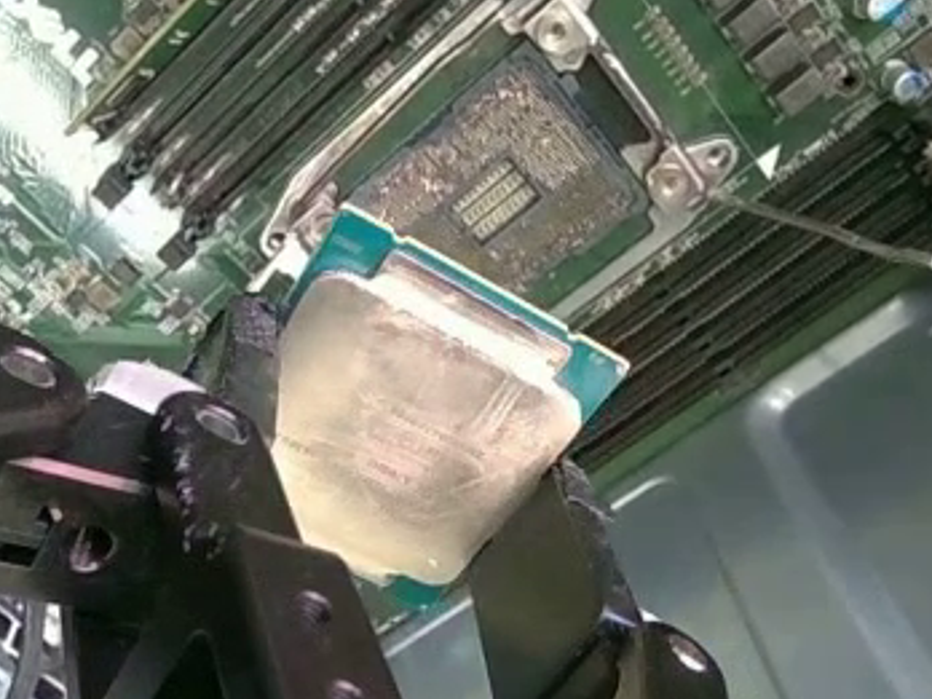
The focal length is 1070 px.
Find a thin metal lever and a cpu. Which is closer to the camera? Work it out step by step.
Thin metal lever: at (828, 223), depth: about 26.2 cm
Cpu: at (416, 424), depth: about 14.5 cm
Comparison: 14.5 < 26.2
Answer: cpu
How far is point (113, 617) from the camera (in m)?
0.110
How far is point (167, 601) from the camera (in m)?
0.098
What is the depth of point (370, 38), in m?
0.240
